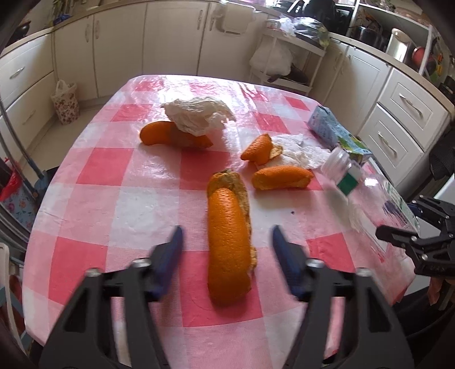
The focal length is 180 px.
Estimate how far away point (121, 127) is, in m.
0.195
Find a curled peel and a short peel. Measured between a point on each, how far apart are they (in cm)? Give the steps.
Curled peel: at (260, 149), depth: about 18.1 cm
Short peel: at (282, 177), depth: about 16.9 cm
Difference across the image: about 3.6 cm
Depth difference = 18.1 - 16.9 = 1.2 cm
Straight-line distance = sqrt(difference across the image^2 + depth difference^2) = sqrt(3.6^2 + 1.2^2) = 3.8 cm
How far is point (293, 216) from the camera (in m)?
0.157
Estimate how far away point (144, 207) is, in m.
0.134
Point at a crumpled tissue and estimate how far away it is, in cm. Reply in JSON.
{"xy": [198, 116], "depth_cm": 16.2}
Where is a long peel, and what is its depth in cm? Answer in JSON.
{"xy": [229, 243], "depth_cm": 10.2}
